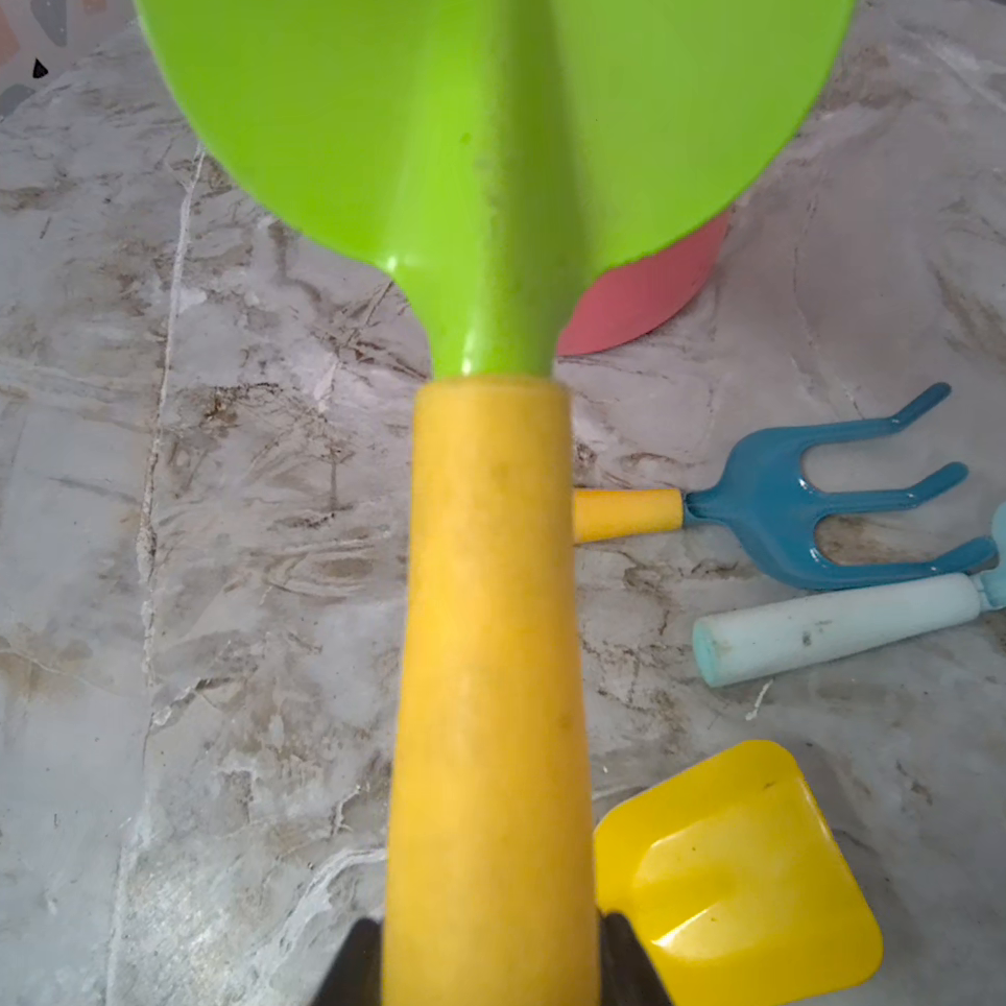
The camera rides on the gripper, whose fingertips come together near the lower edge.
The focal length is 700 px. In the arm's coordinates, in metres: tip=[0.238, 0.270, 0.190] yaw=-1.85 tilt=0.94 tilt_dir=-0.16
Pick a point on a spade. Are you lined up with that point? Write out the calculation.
Spade: at (493, 95)
Going straight down, the gripper lands at: (497, 954)
Gap right in the image ≈ 0.009 m
Gap up in the image ≈ 0.083 m
Image right, in the arm's axes = (cos(yaw), sin(yaw)) = (cos(-1.85), sin(-1.85)) = (-0.276, -0.961)
Image up, in the arm's axes = (-sin(yaw), cos(yaw)) = (0.961, -0.276)
Move = gap right × image right + gap up × image up = 0.009 × (-0.276, -0.961) + 0.083 × (0.961, -0.276) = (0.077, -0.032) m
New position = tip + move = (0.238, 0.270) + (0.077, -0.032) = (0.315, 0.238) m
Distance to move = √(0.077² + (-0.032)²) = 0.083 m
Lined up (within 0.02 m)? 0.083 ≥ 0.02, so no
